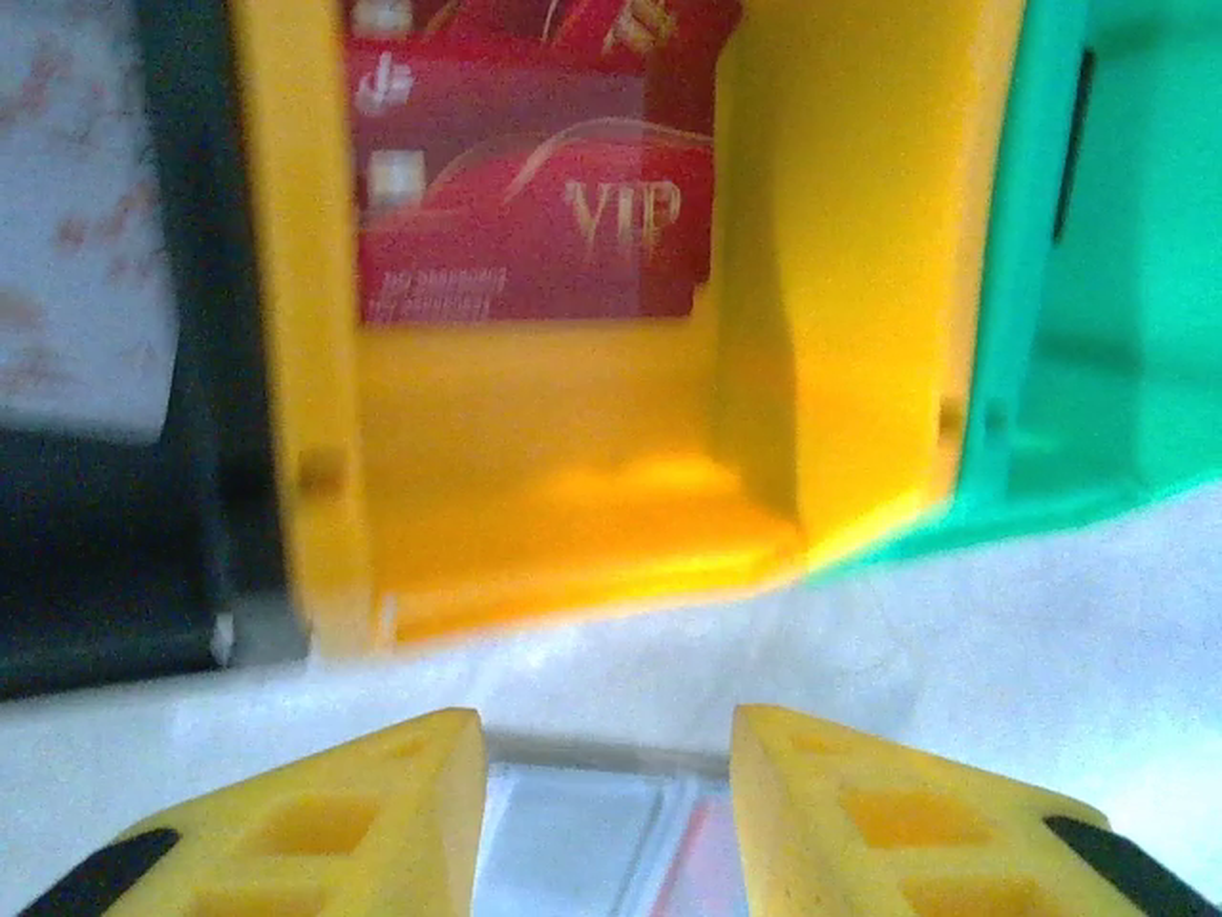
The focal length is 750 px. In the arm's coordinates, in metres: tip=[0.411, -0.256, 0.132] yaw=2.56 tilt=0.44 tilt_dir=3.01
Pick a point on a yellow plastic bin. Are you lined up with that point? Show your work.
Yellow plastic bin: at (482, 476)
Spot straight below the gripper: (465, 541)
Gap right in the picture ≈ 0.011 m
Gap up in the picture ≈ 0.005 m
Picture right, in the arm's axes = (cos(yaw), sin(yaw)) = (cos(2.56), sin(2.56)) = (-0.836, 0.549)
Picture up, in the arm's axes = (-sin(yaw), cos(yaw)) = (-0.549, -0.836)
Move = gap right × picture right + gap up × picture up = 0.011 × (-0.836, 0.549) + 0.005 × (-0.549, -0.836) = (-0.012, 0.002) m
Target = tip + move = (0.411, -0.256) + (-0.012, 0.002) = (0.399, -0.254) m
Length of the move = √((-0.012)² + 0.002²) = 0.012 m
Lined up (within 0.02 m)? 0.012 < 0.02, so yes
